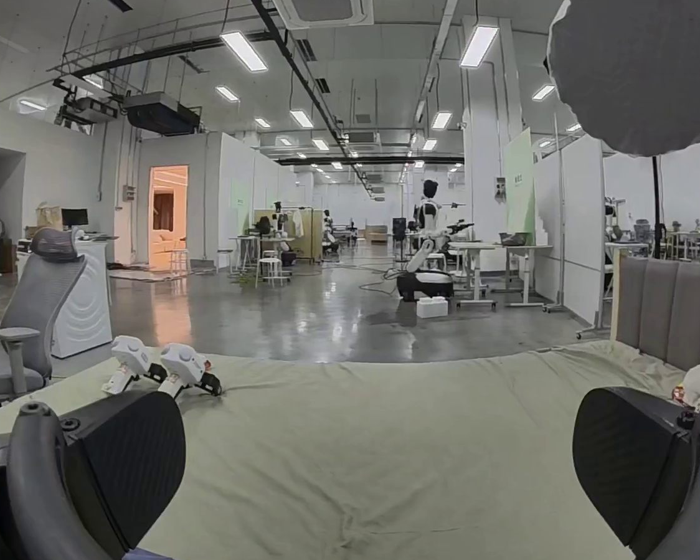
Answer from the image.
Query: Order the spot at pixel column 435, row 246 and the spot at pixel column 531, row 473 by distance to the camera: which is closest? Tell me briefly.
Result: Closer: the spot at pixel column 531, row 473
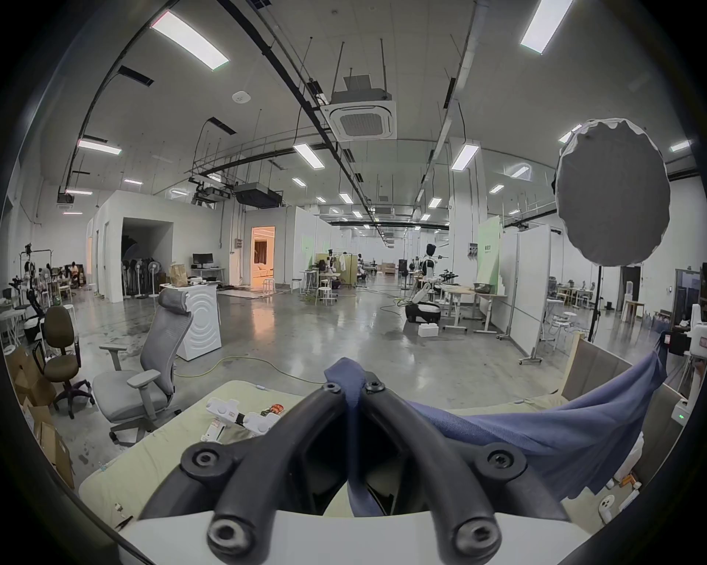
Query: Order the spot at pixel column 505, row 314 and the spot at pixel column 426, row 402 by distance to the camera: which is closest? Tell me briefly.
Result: Closer: the spot at pixel column 426, row 402
